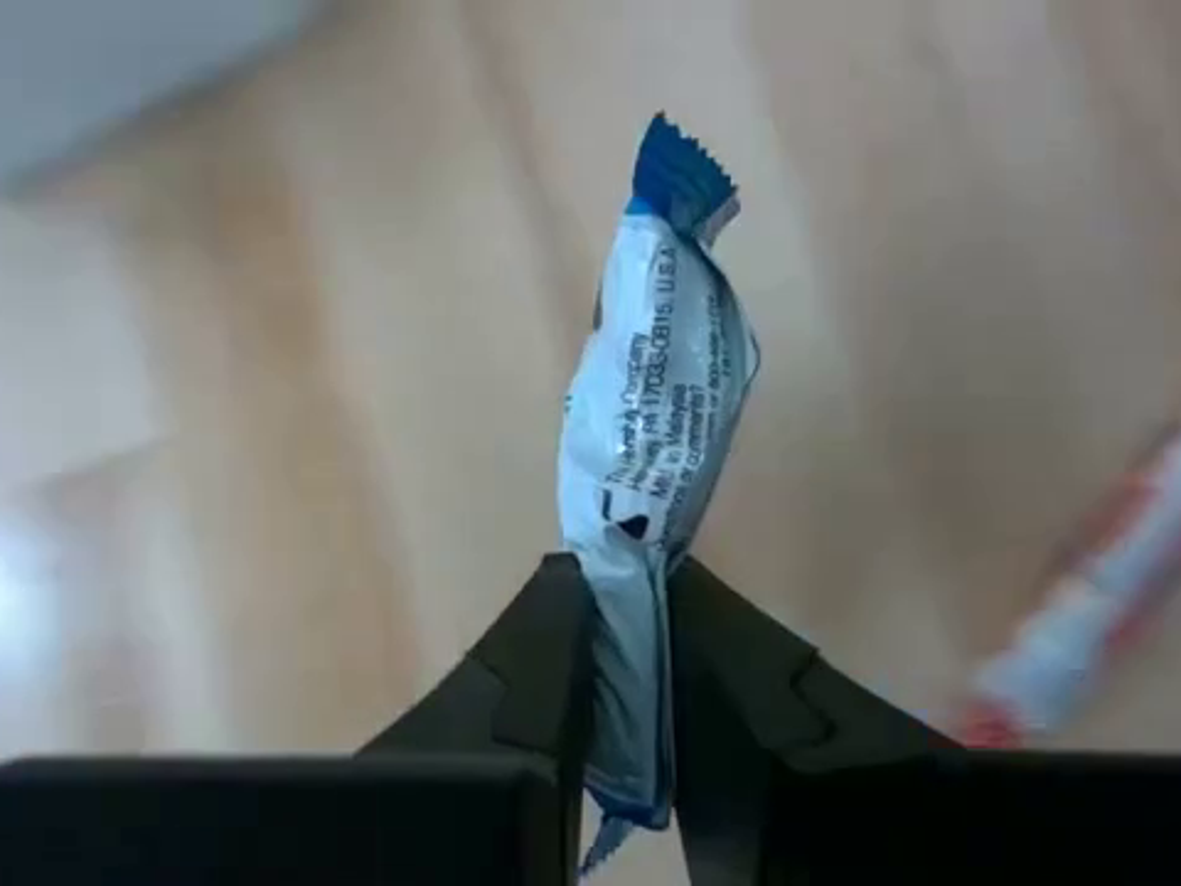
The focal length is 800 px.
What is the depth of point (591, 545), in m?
0.091
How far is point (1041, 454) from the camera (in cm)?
12.1
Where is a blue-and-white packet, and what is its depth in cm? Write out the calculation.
Pixel: (668, 367)
Edge pixels: (558, 480), (703, 508)
Size in pixels = sqrt((703 - 558)^2 + (508 - 480)^2) = 148 px
Physical size: about 1.7 cm
Depth = focal length * physical size / size in pixels = 800 * 1.7 / 148 = 9.2 cm
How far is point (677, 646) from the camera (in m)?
0.086
